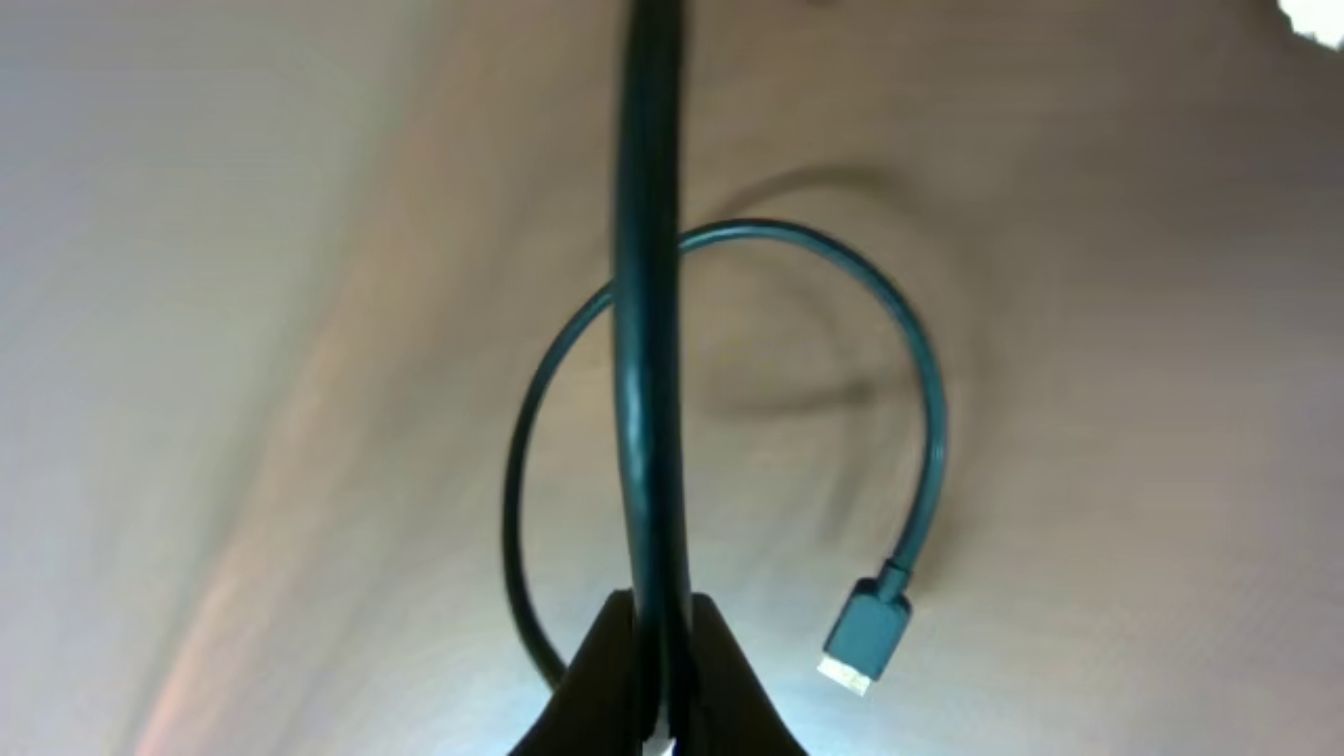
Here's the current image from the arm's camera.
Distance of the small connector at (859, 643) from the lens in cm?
About 19.2 cm
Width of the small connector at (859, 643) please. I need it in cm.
About 1.6 cm
